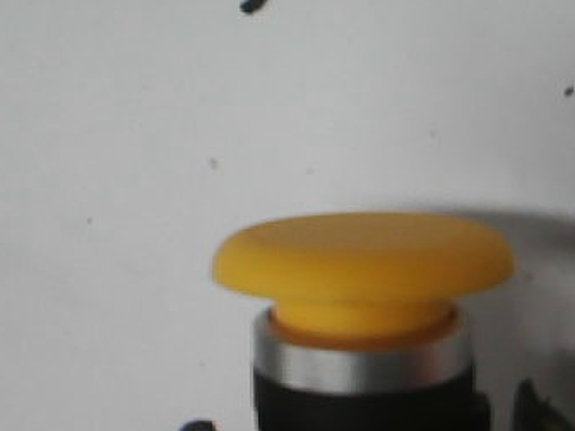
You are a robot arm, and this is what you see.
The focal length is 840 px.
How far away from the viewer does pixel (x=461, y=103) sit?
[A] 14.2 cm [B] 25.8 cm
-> [A]
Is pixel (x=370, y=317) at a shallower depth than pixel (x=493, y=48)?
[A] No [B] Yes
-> [B]
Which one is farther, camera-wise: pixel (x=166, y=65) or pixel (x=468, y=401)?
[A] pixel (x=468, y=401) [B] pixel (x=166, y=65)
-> [B]
